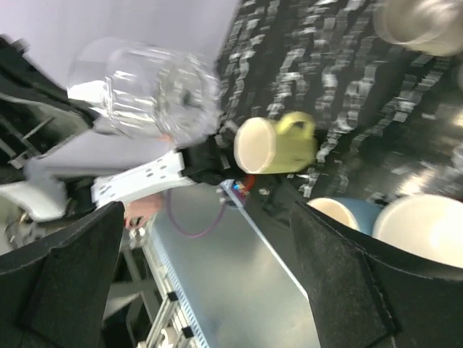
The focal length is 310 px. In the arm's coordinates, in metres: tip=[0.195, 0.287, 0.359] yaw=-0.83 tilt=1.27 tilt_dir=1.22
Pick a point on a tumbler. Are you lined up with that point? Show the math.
Tumbler: pixel (150, 90)
Spot straight below the gripper: (438, 205)
Offset right in the image ≈ -0.068 m
Offset up in the image ≈ 0.080 m
Image right, in the arm's axes = (cos(yaw), sin(yaw)) = (cos(-0.83), sin(-0.83)) = (0.675, -0.738)
Image up, in the arm's axes = (-sin(yaw), cos(yaw)) = (0.738, 0.675)
Move = offset right * image right + offset up * image up = -0.068 * (0.675, -0.738) + 0.080 * (0.738, 0.675) = (0.013, 0.104) m
New position = tip + move = (0.195, 0.287) + (0.013, 0.104) = (0.208, 0.391) m
Distance to move = sqrt(0.013^2 + 0.104^2) = 0.105 m
Lined up (within 0.02 m)? 0.105 >= 0.02, so no
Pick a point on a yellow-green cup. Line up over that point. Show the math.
Yellow-green cup: pixel (275, 144)
Spot straight below the gripper: (438, 205)
Offset right in the image ≈ -0.179 m
Offset up in the image ≈ 0.086 m
Image right, in the arm's axes = (cos(yaw), sin(yaw)) = (cos(-0.83), sin(-0.83)) = (0.675, -0.738)
Image up, in the arm's axes = (-sin(yaw), cos(yaw)) = (0.738, 0.675)
Move = offset right * image right + offset up * image up = -0.179 * (0.675, -0.738) + 0.086 * (0.738, 0.675) = (-0.057, 0.190) m
New position = tip + move = (0.195, 0.287) + (-0.057, 0.190) = (0.138, 0.477) m
Distance to move = sqrt((-0.057)^2 + 0.190^2) = 0.198 m
Lined up before moving (within 0.02 m)? 0.198 >= 0.02, so no
